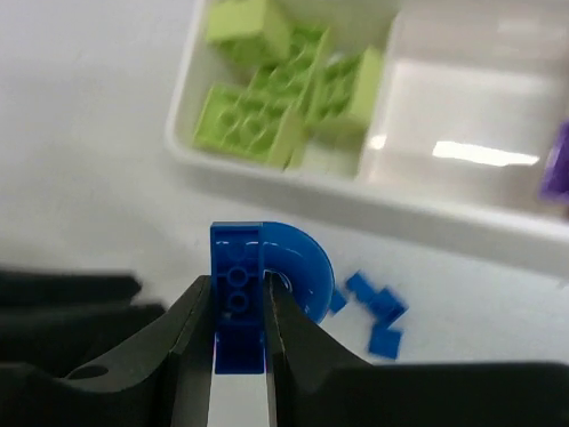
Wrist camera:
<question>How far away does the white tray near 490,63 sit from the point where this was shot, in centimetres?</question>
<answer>about 22.6 cm</answer>
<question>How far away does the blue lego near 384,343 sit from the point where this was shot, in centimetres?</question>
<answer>about 23.8 cm</answer>
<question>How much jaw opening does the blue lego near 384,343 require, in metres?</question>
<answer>about 0.015 m</answer>
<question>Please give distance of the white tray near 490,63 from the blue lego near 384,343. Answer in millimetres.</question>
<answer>about 153 mm</answer>
